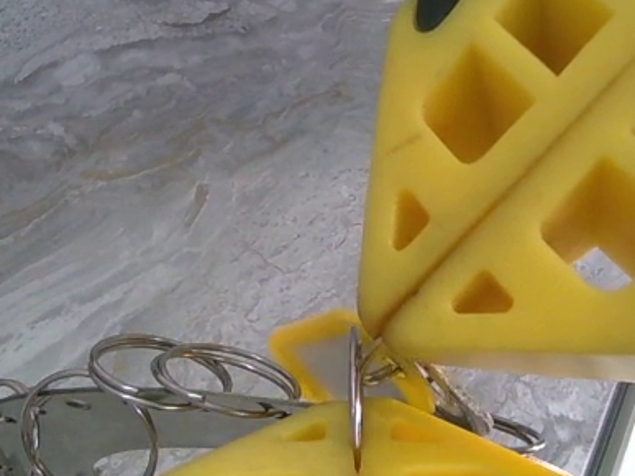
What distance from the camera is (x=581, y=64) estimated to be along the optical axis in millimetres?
61

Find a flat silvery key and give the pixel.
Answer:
(91, 429)

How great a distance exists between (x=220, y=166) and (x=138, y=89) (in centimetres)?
5.7

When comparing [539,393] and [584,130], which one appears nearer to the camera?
[584,130]

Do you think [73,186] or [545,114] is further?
[73,186]

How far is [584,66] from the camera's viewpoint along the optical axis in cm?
6.1

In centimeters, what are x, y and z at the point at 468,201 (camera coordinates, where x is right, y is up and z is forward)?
(1.6, 0.4, 6.8)

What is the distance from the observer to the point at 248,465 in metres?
0.074

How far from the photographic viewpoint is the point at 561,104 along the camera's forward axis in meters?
0.062

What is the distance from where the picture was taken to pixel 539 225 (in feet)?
0.210

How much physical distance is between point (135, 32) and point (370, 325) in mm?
294

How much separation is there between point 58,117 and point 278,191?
0.104 metres

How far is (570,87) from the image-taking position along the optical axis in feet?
0.203

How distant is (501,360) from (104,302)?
0.209 meters

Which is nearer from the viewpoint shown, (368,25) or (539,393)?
(539,393)

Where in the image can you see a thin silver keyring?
(356, 384)

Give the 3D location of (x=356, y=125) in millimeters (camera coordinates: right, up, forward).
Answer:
(20, 58, 330)

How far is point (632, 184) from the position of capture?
0.059 meters

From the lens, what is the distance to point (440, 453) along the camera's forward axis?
0.075 metres
